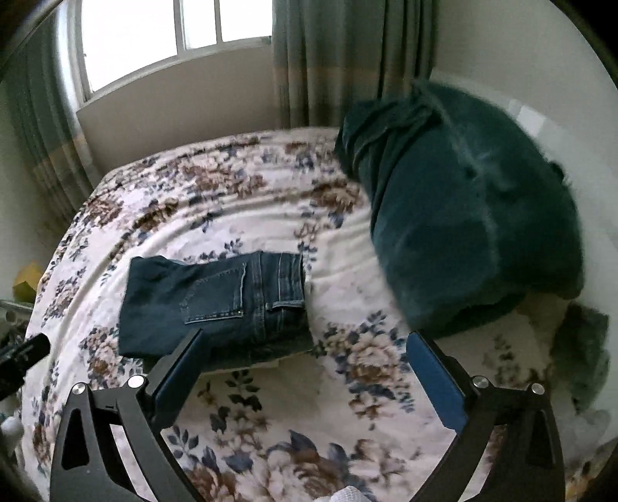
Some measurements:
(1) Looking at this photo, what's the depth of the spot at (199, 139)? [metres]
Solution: 1.259 m
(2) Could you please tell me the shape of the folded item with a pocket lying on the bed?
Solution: It is roughly rectangular, with slightly uneven edges.
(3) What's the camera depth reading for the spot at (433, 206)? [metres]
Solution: 0.367 m
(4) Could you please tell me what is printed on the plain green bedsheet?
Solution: The sheet is whitish, with printed flowers.
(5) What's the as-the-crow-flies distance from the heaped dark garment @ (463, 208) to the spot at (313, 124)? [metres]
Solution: 1.180 m
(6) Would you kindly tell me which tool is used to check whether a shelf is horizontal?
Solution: A spirit level
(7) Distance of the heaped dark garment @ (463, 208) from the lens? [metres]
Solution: 0.327 m
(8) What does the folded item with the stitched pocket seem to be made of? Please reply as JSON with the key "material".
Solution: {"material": "denim"}
